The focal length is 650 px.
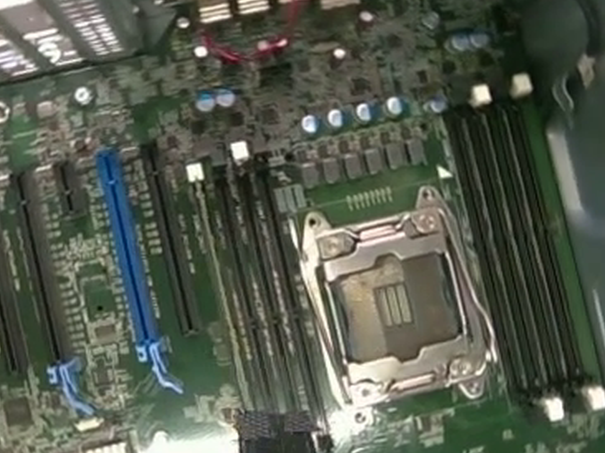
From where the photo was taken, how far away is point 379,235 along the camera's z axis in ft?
1.016

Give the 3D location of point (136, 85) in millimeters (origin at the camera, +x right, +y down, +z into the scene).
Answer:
(-79, -67, 300)

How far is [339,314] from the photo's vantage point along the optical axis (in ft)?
1.019

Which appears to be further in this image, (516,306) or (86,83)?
(516,306)

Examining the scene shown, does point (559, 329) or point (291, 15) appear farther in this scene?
point (559, 329)

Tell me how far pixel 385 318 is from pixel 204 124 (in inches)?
4.93

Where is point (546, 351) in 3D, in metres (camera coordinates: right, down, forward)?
(0.115, 0.059, 0.322)

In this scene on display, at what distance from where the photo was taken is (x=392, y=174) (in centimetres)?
31.5

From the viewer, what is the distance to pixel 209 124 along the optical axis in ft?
0.998

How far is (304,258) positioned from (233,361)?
59mm

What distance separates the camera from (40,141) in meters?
0.295

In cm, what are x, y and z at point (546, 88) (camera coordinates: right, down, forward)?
(11.5, -6.6, 31.5)

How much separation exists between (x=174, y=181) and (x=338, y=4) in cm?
10.9

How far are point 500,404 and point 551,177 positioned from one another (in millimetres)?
112

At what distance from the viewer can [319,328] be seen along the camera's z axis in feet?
1.019

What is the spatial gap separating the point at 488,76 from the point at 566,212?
7.6 centimetres

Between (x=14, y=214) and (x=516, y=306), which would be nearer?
(x=14, y=214)

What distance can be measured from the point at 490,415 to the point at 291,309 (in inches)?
4.28

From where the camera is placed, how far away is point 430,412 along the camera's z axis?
1.047 ft

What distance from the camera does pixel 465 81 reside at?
320mm

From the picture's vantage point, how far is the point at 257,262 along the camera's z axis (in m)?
0.303
